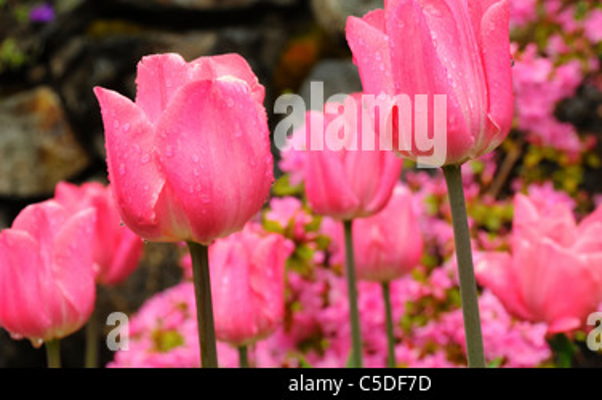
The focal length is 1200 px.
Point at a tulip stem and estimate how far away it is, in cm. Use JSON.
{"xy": [465, 268], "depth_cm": 43.0}
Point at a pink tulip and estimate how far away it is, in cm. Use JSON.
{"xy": [439, 66], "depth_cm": 43.5}
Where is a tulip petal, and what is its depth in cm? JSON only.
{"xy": [457, 45], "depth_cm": 44.2}
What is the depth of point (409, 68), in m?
0.44
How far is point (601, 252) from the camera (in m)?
0.60
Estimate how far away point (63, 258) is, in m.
0.55
